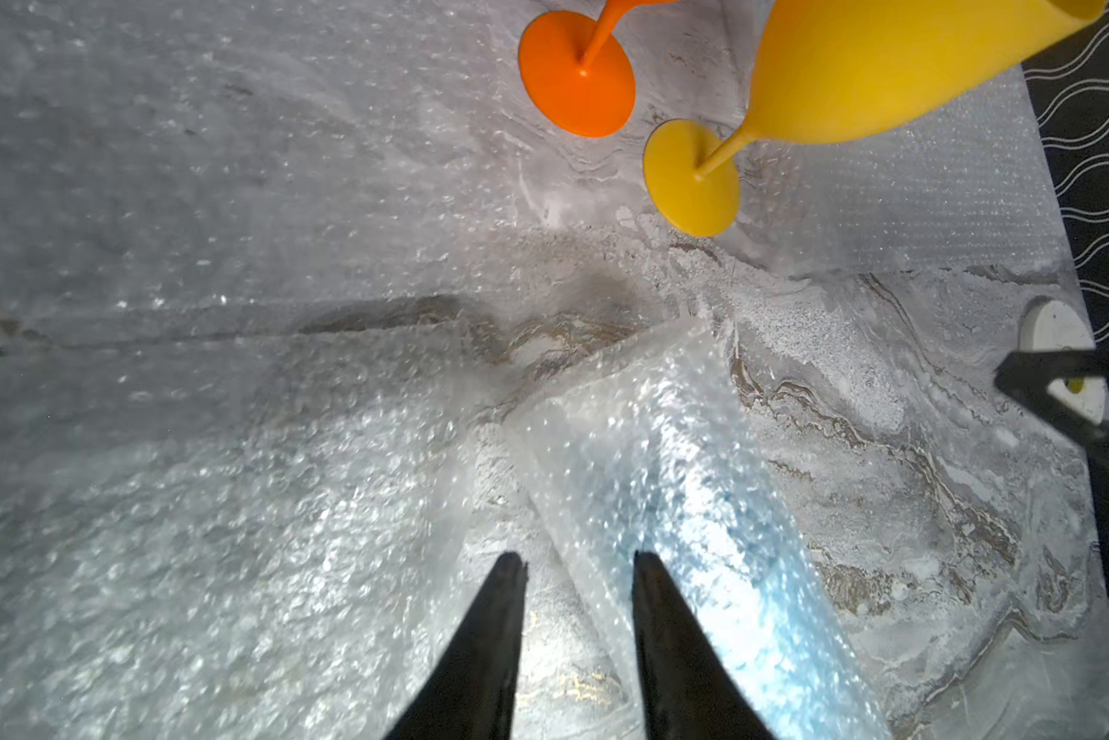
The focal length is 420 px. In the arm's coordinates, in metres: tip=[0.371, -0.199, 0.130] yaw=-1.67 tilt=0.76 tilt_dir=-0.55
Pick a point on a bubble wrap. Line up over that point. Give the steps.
Bubble wrap: at (689, 474)
Spot straight below the gripper: (489, 507)
Offset right in the image ≈ 0.070 m
Offset up in the image ≈ 0.016 m
Image right, in the arm's axes = (cos(yaw), sin(yaw)) = (cos(-1.67), sin(-1.67)) = (-0.099, -0.995)
Image up, in the arm's axes = (-sin(yaw), cos(yaw)) = (0.995, -0.099)
Move = offset right × image right + offset up × image up = 0.070 × (-0.099, -0.995) + 0.016 × (0.995, -0.099) = (0.009, -0.071) m
Target = tip + move = (0.371, -0.199) + (0.009, -0.071) = (0.380, -0.270) m
Distance to move = √(0.009² + (-0.071)²) = 0.072 m
Lined up before moving (within 0.02 m)? 0.072 ≥ 0.02, so no
